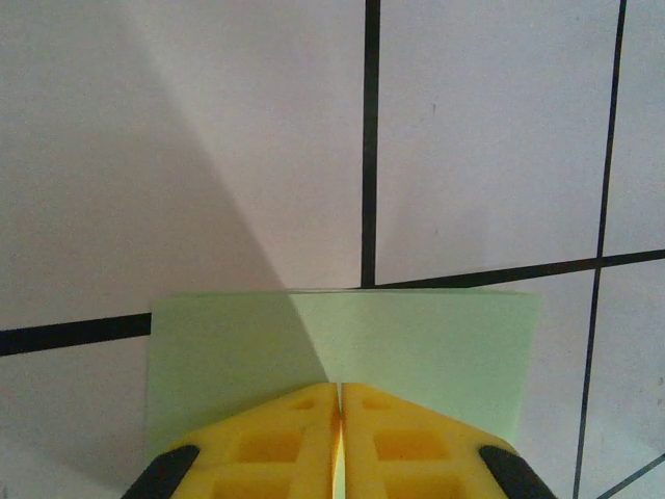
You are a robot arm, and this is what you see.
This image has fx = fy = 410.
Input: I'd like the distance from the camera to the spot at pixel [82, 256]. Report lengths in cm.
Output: 6.6 cm
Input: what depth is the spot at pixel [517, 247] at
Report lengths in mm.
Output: 121 mm
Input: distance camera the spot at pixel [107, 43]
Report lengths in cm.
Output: 6.4 cm
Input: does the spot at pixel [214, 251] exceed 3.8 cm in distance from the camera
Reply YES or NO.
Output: YES
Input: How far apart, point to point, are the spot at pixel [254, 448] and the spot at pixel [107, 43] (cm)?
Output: 7.1 cm
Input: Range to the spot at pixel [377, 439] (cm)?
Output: 6.9 cm
